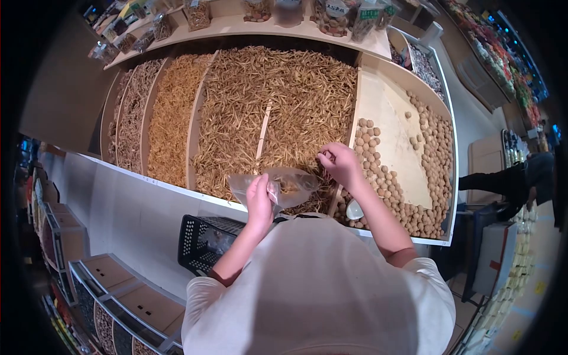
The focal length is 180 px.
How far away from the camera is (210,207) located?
1.492 meters

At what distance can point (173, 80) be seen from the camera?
1.886 feet

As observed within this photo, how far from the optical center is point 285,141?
1.943 feet

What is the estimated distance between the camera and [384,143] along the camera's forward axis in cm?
67.7

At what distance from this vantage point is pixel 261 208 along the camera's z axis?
403 mm

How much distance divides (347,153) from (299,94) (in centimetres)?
28.5

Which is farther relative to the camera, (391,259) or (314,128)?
(314,128)

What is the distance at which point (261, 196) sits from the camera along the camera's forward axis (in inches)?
15.89

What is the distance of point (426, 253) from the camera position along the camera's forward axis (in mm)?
1393

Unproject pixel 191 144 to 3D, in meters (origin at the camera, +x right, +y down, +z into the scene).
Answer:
(-0.392, -0.162, 0.627)

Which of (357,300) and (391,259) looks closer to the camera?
(357,300)

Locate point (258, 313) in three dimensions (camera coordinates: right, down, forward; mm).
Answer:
(-45, 178, 203)

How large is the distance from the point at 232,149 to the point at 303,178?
0.277 meters

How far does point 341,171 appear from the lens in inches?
16.77

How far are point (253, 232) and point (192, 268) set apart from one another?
93.6 centimetres

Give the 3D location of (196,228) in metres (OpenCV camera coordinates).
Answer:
(-0.693, 0.315, 1.185)

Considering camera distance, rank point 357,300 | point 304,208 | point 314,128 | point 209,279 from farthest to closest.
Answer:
point 304,208 → point 314,128 → point 209,279 → point 357,300

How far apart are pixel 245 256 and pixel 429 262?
0.423 meters

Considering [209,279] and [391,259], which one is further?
[391,259]

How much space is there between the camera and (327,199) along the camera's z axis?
67.3 centimetres

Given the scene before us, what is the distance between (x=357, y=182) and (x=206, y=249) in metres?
1.301

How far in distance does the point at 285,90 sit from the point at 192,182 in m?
0.526

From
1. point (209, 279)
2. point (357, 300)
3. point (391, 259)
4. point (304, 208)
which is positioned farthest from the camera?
point (304, 208)
